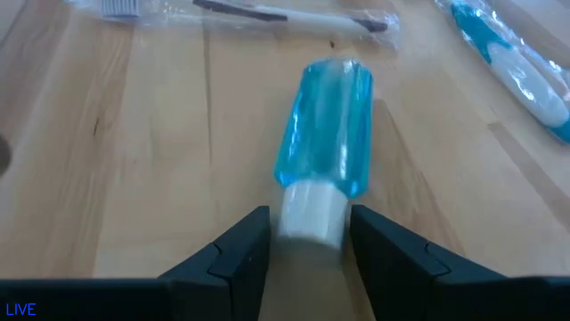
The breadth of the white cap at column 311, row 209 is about 2cm.
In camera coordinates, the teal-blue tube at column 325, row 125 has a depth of 11cm.
